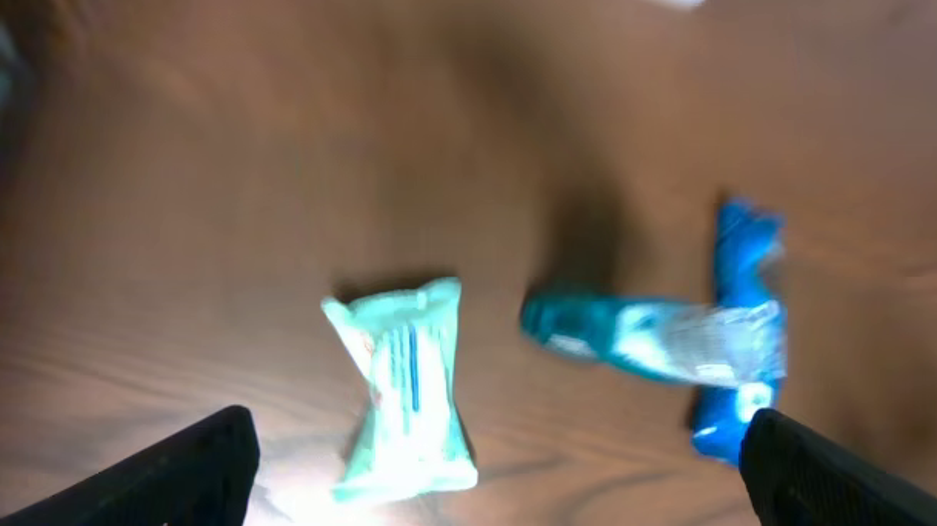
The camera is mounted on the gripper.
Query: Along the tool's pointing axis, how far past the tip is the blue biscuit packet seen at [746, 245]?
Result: The fingertips would draw level with the blue biscuit packet seen at [746, 245] after a forward move of 26.0 cm.
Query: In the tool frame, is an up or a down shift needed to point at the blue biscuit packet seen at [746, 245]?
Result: To aim directly at the blue biscuit packet seen at [746, 245], the end effector must shift, in its own frame, down.
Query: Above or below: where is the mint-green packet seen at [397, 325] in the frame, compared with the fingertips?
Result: The mint-green packet seen at [397, 325] appears above the fingertips in the frame.
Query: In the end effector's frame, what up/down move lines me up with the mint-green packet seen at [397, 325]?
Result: The TCP, moving up or down in the gripper frame to center on the mint-green packet seen at [397, 325], needs to go 9.0 cm down.
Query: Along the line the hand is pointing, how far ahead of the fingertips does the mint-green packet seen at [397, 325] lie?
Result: The along-axis distance from the fingertips to the mint-green packet seen at [397, 325] works out to 17.2 cm.
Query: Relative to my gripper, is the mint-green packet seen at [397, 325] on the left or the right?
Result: Measured against the claw, the mint-green packet seen at [397, 325] lies left.
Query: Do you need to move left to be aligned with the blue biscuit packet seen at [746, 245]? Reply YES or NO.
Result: NO
